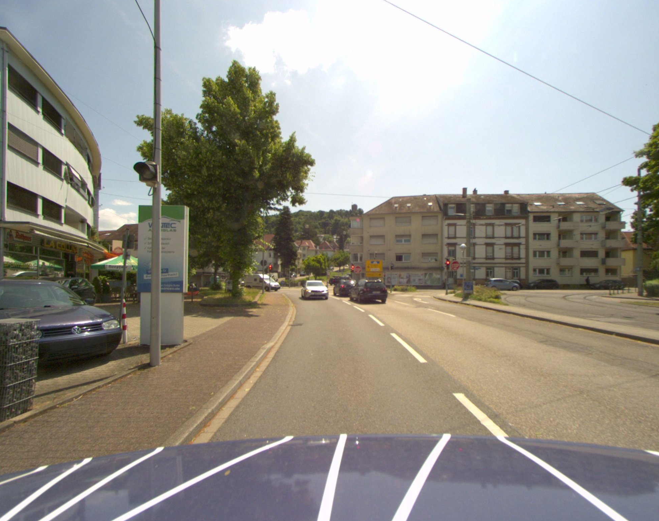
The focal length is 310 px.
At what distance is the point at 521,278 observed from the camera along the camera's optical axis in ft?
152

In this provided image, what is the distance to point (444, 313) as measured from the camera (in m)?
13.6

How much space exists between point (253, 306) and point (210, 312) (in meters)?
2.55

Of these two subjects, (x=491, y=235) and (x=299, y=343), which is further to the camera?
(x=491, y=235)

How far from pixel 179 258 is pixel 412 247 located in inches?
1801

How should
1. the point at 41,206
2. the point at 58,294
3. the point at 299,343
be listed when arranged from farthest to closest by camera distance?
1. the point at 41,206
2. the point at 299,343
3. the point at 58,294

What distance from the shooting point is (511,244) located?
46936mm

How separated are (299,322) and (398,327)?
4072 millimetres

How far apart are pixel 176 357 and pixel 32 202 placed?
16330mm

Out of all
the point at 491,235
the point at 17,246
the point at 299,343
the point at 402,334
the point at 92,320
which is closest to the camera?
the point at 92,320

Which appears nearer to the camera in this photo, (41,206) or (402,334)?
(402,334)

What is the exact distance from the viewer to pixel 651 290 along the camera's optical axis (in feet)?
80.9

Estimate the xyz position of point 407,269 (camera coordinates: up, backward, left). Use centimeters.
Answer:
(-142, -4786, -1256)

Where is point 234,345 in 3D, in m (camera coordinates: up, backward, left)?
(-2.14, -7.68, 2.36)

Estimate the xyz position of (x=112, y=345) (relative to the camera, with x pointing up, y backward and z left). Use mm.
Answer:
(-1443, -5262, 3648)

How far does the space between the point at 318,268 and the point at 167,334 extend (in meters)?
67.3

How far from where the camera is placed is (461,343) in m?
7.29

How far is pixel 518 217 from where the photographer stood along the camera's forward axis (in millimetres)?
47059

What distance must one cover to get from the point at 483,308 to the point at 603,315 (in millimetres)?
5032

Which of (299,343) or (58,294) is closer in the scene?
(58,294)

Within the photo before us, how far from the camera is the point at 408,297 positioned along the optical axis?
2520cm

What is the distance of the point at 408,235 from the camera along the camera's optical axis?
4971 centimetres

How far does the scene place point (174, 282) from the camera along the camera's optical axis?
6694 mm
